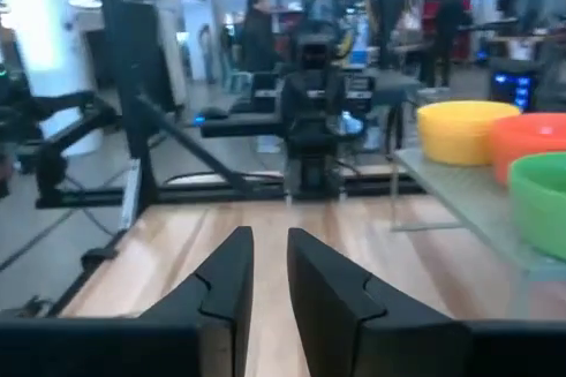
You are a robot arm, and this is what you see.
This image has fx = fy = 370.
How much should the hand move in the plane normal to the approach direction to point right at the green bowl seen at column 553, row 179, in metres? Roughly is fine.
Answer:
0.28 metres right / 0.06 metres down.
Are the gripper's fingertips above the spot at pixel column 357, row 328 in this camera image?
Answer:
Yes.
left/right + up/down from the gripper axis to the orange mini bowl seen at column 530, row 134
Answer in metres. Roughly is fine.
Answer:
0.32 metres right / 0.04 metres down.
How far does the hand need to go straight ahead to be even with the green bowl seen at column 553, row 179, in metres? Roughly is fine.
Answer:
Roughly 0.22 metres.
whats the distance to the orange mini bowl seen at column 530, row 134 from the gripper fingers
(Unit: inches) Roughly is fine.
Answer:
Roughly 17 inches.
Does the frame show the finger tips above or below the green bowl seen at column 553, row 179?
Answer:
Below.
